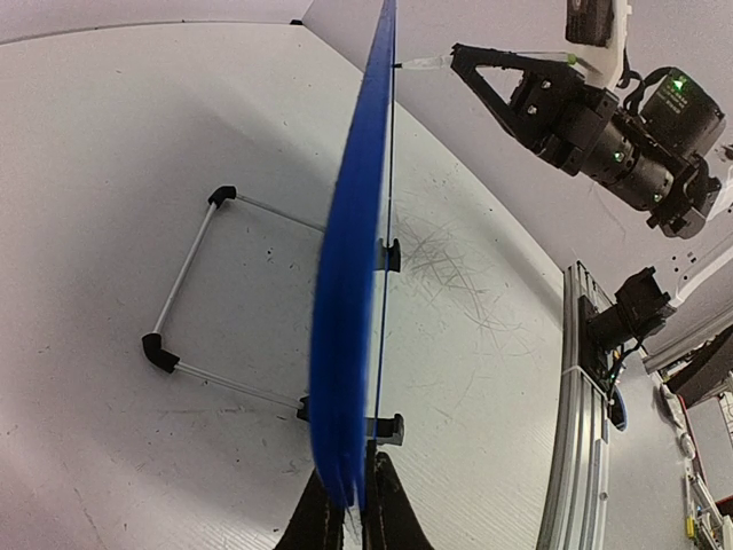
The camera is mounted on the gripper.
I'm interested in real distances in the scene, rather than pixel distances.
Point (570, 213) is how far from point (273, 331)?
~62.2 cm
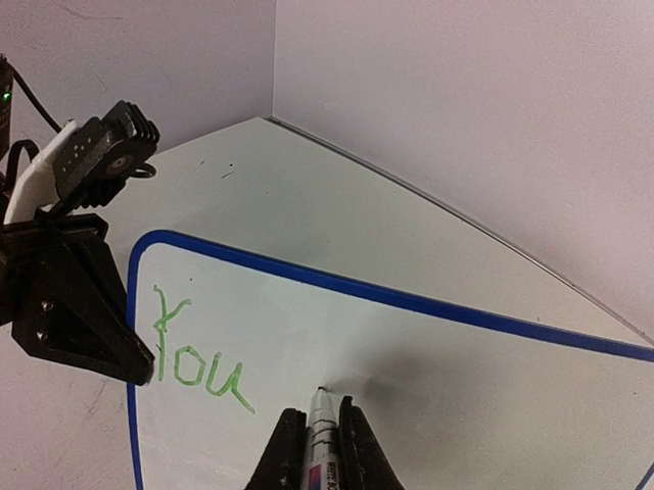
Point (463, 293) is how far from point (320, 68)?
~46.7 cm
